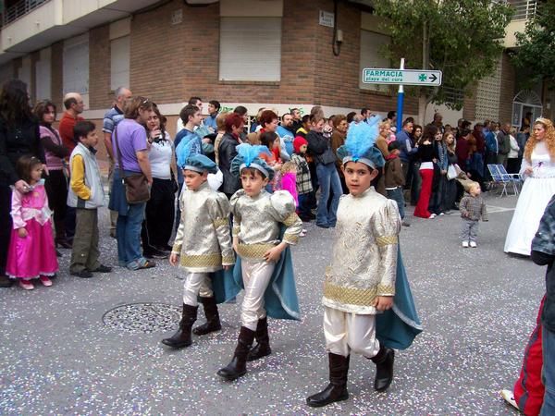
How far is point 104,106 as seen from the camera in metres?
16.8

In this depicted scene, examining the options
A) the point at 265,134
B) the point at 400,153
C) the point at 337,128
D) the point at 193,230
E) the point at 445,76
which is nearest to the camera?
the point at 193,230

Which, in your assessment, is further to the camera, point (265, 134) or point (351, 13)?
point (351, 13)

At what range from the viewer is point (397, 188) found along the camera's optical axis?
9453 mm

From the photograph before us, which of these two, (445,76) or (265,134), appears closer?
(265,134)

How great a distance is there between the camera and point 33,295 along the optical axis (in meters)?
5.25

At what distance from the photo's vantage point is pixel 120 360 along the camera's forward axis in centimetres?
388

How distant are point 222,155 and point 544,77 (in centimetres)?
1556

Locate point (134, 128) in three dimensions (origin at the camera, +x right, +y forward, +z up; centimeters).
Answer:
(-159, 595, 89)

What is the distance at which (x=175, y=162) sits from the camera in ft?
23.5

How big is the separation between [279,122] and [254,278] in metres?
6.69

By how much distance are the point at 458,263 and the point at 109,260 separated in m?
4.48

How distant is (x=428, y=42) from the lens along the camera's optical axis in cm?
1256

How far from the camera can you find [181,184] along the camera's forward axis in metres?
7.51

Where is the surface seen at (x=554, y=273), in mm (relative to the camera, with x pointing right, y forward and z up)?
(1350, 2598, -318)

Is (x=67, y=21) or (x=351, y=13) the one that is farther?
(x=67, y=21)

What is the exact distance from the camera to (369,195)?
3248mm

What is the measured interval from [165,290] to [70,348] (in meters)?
1.50

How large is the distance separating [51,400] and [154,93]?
12.1 m

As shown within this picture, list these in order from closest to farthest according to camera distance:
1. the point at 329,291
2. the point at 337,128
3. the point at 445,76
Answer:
the point at 329,291, the point at 337,128, the point at 445,76

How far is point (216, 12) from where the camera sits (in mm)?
13133

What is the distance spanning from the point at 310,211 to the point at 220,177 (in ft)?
11.2

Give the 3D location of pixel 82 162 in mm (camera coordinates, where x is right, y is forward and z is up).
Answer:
(-2124, 5816, 499)
